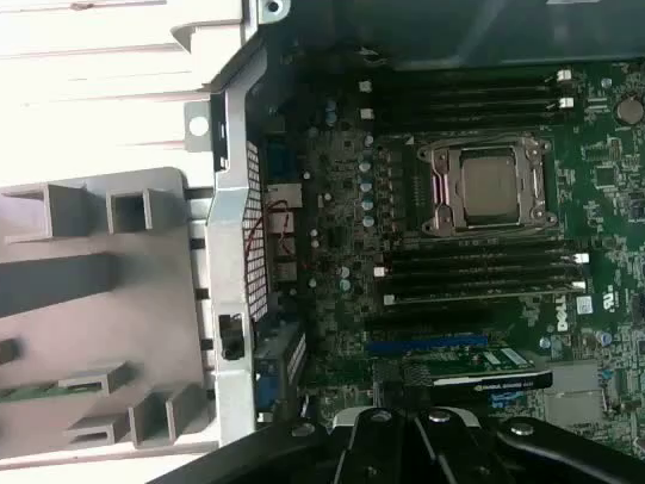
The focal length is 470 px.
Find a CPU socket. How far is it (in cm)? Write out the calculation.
Location: (488, 186)
Edge pixels: (433, 189), (542, 180)
Size in pixels = sqrt((542 - 433)**2 + (189 - 180)**2) = 109 px
Actual size ~ 8.3 cm
Depth = focal length * actual size / size in pixels = 470 * 8.3 / 109 = 35.8 cm
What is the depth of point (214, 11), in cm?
20.8
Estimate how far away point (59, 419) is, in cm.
35.7
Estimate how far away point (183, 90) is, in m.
0.375
